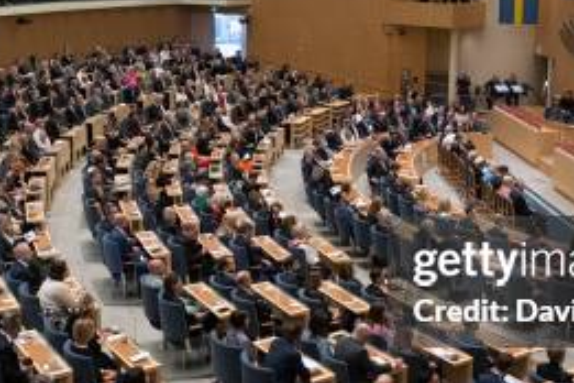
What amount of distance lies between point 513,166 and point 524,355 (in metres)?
13.0

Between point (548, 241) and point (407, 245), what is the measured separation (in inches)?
105

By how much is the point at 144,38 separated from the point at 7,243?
88.2 ft

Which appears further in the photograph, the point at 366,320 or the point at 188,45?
the point at 188,45

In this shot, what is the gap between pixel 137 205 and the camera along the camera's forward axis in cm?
1530

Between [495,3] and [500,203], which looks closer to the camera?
[500,203]

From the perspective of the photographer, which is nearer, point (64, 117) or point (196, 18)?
point (64, 117)

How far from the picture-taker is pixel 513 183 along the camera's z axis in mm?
16819

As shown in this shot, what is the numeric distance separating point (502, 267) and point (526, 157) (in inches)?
529

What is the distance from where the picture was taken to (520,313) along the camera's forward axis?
10136 millimetres

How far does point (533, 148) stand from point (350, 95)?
22.9 ft

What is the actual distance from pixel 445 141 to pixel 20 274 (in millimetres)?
12843

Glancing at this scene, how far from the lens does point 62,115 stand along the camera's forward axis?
71.6ft

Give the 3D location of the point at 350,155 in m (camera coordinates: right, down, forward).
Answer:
(1.29, -0.74, 20.68)

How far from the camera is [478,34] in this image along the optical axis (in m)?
29.9

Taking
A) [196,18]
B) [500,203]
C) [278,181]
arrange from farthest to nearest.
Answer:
[196,18] > [278,181] > [500,203]

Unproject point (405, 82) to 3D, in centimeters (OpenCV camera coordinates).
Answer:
(374, -344, 3212)

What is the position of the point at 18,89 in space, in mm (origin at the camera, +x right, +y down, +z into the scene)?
(-6357, -2425, 23945)

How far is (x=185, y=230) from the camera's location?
13763 mm

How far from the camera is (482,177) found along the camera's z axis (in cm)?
1812

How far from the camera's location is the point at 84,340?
8971mm

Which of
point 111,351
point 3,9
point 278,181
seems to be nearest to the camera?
point 111,351

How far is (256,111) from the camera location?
2434 cm
